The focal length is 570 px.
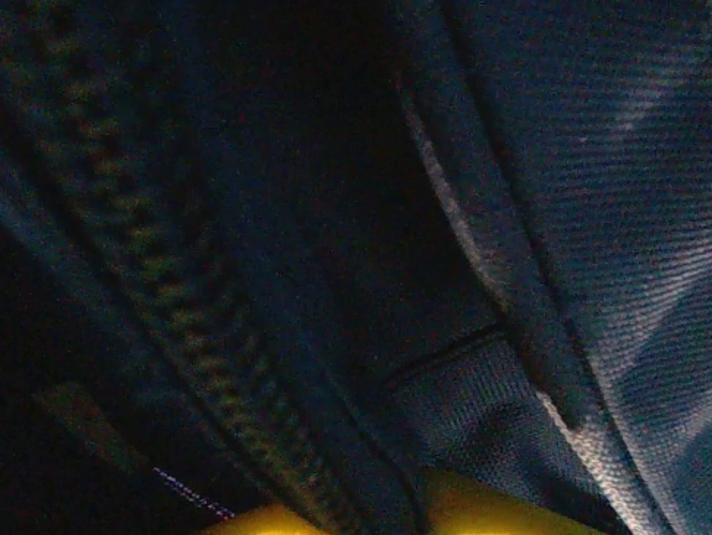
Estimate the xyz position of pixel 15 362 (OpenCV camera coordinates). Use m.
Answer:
(-0.043, 0.012, 0.074)

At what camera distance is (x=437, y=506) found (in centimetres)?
7.3

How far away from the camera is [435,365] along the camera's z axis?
90mm

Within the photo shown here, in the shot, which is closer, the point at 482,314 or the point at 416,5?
the point at 416,5

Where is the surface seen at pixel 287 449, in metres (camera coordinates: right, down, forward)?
(-0.008, 0.021, 0.064)

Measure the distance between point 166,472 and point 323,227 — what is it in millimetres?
43

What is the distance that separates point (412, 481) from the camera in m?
0.08

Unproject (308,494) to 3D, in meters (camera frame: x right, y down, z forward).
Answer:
(-0.006, 0.027, 0.066)

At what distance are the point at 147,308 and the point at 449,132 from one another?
0.04 meters

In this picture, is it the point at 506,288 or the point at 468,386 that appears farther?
the point at 468,386

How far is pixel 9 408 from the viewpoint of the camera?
75 millimetres

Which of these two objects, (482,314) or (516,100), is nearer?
(516,100)

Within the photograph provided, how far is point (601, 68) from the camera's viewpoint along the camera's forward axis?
0.214ft

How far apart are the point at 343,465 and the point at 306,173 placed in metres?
0.04

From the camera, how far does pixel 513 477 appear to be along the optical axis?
100mm

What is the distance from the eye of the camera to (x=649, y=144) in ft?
0.23

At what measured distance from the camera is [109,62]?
5.0 centimetres

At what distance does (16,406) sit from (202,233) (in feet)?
0.13

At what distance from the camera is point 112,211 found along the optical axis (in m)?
0.05

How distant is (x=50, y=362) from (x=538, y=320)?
6.3cm
